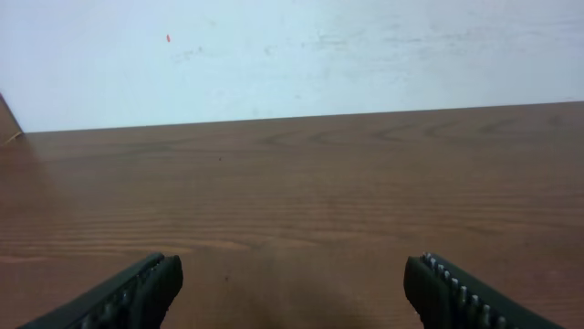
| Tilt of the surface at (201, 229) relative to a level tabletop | 0° |
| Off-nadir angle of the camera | 58° |
